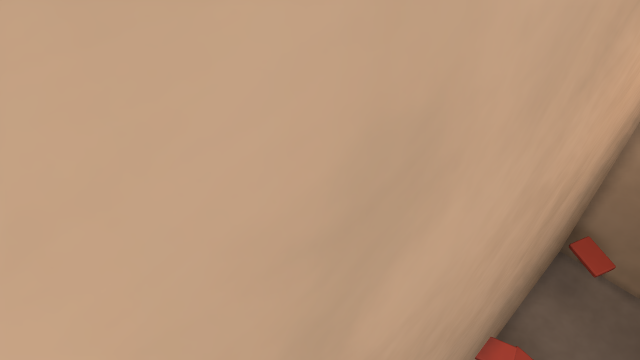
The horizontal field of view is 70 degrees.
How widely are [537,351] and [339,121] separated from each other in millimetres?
1797

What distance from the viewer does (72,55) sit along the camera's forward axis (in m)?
0.069

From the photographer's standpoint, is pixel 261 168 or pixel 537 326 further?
pixel 537 326

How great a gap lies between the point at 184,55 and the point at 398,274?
210mm

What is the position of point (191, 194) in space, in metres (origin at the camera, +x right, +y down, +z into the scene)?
(-0.029, 0.003, 0.104)

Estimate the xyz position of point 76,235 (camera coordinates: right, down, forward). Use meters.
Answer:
(-0.046, 0.011, 0.087)

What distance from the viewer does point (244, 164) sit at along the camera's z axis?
112mm

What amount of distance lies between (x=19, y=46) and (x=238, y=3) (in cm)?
3.8

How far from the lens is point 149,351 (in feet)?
0.405

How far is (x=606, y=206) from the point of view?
4.993ft

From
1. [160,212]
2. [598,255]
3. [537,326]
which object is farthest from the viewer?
[537,326]

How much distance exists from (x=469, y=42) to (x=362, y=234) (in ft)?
0.284

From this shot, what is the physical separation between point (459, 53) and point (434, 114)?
2.5 cm

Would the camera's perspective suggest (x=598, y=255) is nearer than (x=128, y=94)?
No

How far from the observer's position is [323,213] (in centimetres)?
15.6

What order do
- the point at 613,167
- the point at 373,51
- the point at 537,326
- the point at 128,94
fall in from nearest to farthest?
the point at 128,94, the point at 373,51, the point at 613,167, the point at 537,326

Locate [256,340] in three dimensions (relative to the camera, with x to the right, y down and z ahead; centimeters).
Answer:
(-2.4, 6.0, 17.0)

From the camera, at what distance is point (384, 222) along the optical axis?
0.670 feet

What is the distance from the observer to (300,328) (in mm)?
196

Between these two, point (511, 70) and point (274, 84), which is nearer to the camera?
point (274, 84)

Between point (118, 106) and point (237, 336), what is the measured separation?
103mm

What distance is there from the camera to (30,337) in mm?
91

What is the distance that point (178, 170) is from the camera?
0.097 metres
